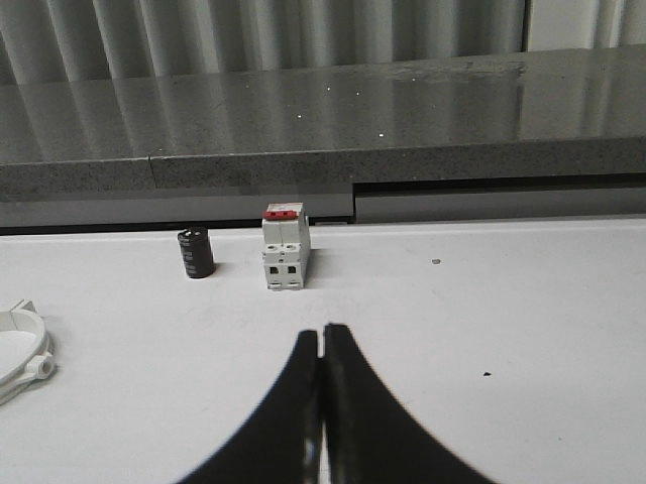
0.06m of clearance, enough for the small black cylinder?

Yes.

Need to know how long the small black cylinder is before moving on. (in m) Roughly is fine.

0.05

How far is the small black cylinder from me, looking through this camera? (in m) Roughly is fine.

0.49

